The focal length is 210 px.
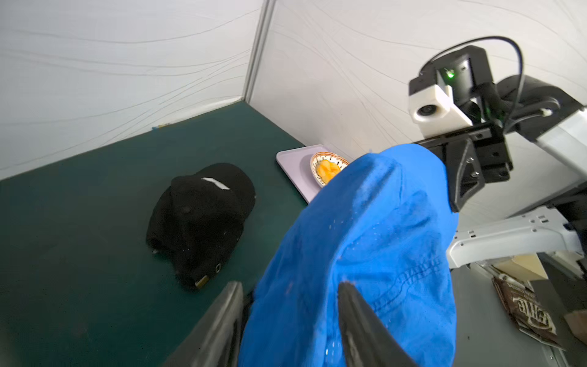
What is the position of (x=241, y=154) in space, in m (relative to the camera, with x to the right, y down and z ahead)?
(-0.151, -0.065, 0.634)

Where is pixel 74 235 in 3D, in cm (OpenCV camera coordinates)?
(-36.3, 9.2, 34.6)

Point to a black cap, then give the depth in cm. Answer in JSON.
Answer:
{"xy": [202, 216], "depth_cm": 37.3}

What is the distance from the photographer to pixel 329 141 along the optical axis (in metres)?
0.81

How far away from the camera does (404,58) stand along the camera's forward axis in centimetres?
59.0

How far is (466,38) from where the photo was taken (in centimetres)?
51.8

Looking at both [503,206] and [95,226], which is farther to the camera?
[503,206]

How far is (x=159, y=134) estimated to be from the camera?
55.8 cm

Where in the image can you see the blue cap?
(380, 238)

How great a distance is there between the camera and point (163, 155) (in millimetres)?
519

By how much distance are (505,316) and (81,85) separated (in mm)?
1200

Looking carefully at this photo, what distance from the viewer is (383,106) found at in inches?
26.30

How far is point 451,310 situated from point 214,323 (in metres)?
0.14

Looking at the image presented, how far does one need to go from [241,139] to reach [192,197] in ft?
1.09

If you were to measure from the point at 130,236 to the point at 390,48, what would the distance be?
30.29 inches

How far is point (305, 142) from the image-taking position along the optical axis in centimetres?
85.8

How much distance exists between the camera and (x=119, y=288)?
1.064ft

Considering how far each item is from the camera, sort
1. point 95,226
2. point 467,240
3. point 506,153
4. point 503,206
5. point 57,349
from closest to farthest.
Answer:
point 506,153, point 57,349, point 95,226, point 467,240, point 503,206

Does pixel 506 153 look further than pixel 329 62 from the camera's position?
No
